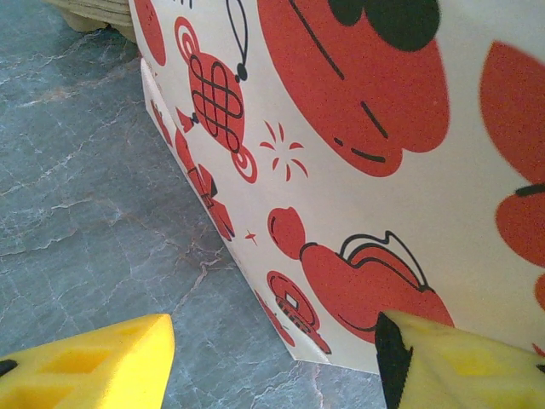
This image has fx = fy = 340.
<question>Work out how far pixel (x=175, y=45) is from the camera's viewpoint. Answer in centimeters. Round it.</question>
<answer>That's 14 cm.</answer>
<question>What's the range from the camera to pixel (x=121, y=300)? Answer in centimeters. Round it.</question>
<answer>About 21 cm from the camera.</answer>
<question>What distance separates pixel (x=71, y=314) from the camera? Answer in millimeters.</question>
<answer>199 mm, roughly.</answer>
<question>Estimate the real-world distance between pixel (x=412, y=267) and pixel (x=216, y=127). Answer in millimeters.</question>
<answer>It comes to 93 mm.</answer>
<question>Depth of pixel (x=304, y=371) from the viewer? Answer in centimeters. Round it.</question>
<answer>Depth: 22 cm.</answer>
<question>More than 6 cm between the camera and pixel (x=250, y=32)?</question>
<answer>Yes</answer>
